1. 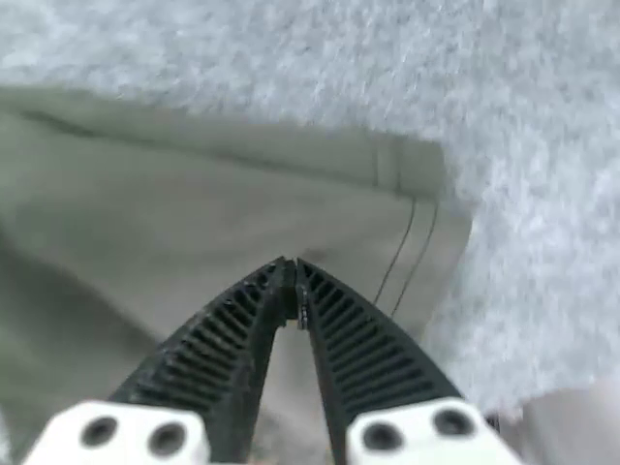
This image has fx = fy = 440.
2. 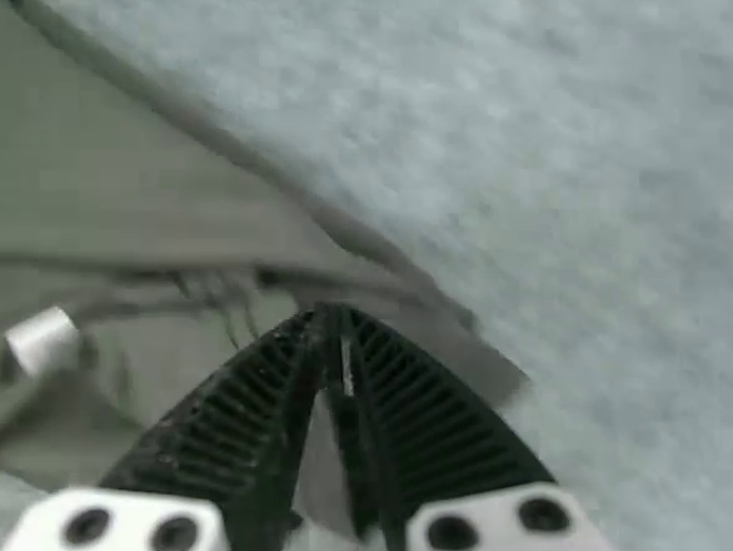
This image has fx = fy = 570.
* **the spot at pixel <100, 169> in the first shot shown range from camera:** 14.7 centimeters.
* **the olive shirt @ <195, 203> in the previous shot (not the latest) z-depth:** 14.9 centimeters.
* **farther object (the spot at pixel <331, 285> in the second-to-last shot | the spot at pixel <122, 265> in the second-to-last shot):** The spot at pixel <122, 265> in the second-to-last shot.
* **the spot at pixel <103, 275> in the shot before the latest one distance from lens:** 16.2 centimeters.
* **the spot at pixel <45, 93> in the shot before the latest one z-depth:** 14.0 centimeters.
